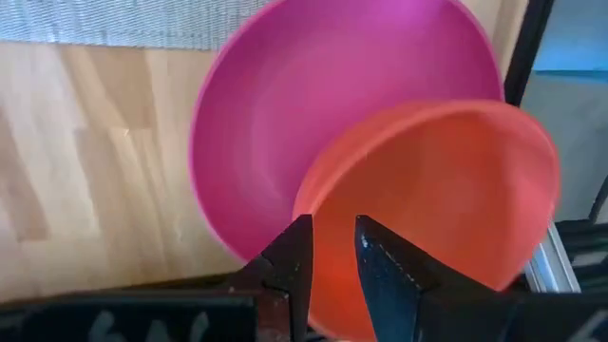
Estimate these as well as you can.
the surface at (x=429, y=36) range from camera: 17.4 centimeters.
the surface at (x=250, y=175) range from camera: 19.2 centimeters.
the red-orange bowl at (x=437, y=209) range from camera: 19.8 centimeters.
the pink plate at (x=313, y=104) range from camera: 18.6 centimeters.
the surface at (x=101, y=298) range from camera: 3.5 centimeters.
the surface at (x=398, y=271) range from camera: 6.6 centimeters.
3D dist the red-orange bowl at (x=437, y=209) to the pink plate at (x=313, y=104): 10.3 centimeters.
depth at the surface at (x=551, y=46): 20.7 centimeters.
